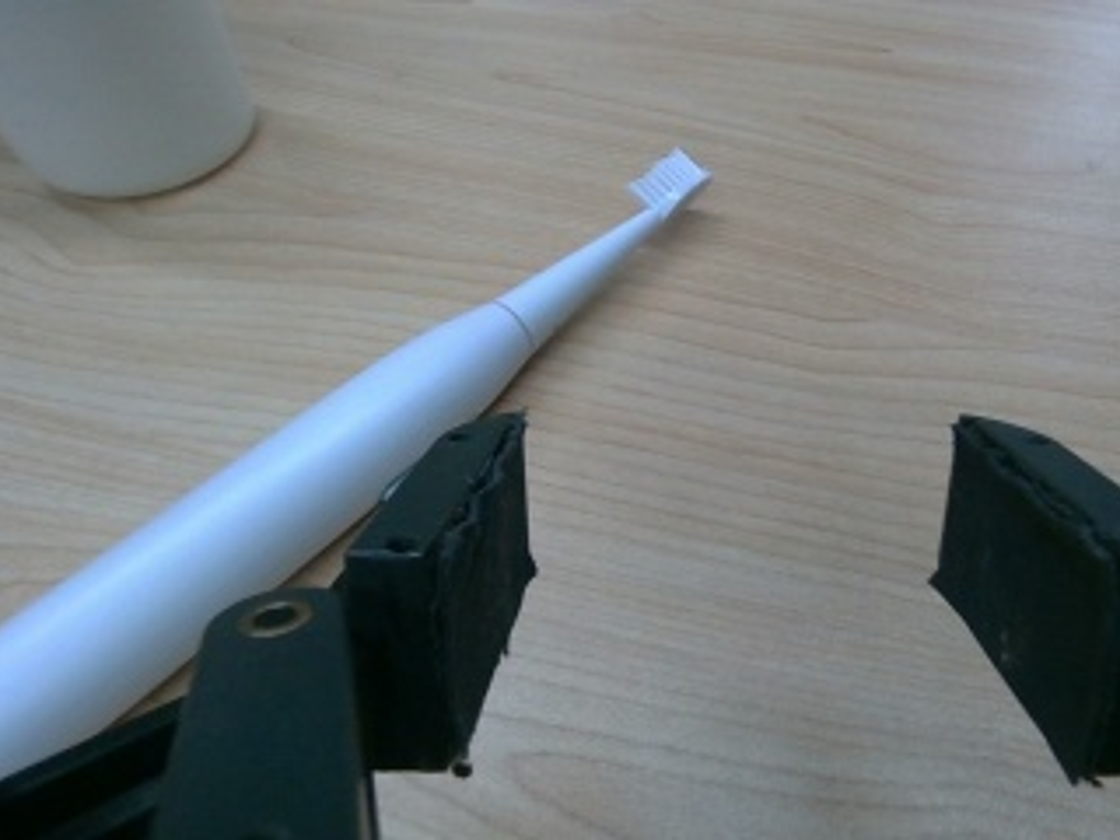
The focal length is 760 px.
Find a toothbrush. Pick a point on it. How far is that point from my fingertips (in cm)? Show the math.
Where the fingertips would meet: at (731, 463), depth ≈ 11.2 cm
Toothbrush: at (61, 670), depth ≈ 12.9 cm
Ahead = object depth − fingertip depth = 12.9 − 11.2 = 1.7 cm
Right of the fingertips ≈ -11.3 cm
Down from the fingertips ≈ 3.7 cm
Distance = √(ahead² + right² + down²) = √(1.7² + (-11.3)² + 3.7²) = 12.0 cm
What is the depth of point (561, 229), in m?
0.229
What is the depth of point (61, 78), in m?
0.205
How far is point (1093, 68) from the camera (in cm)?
28.9
